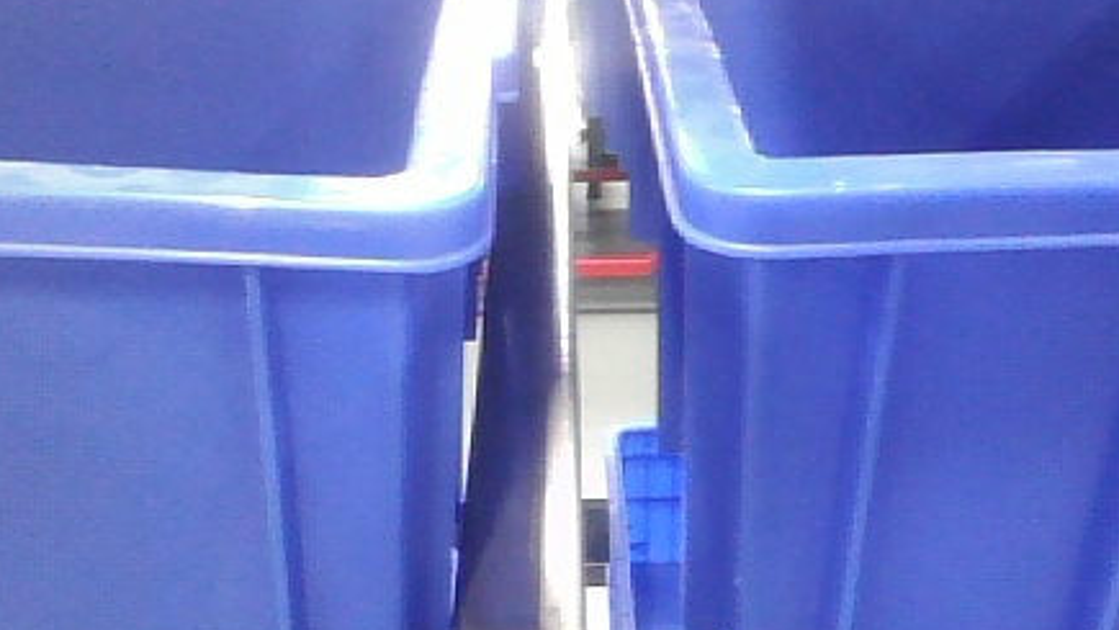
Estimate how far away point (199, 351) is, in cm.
28.3
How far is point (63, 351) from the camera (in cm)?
28.3
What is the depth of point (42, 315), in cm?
27.9
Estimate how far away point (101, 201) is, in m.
0.250
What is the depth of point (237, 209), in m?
0.251
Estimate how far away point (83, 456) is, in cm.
29.9
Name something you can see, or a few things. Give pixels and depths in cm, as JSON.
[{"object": "upper blue bin", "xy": [129, 222], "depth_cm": 25.1}]
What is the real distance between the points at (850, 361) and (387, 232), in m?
0.107
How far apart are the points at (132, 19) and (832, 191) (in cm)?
42.5
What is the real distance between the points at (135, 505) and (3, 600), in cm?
4.9
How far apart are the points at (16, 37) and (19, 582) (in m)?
0.344
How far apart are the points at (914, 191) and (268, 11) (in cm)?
40.0
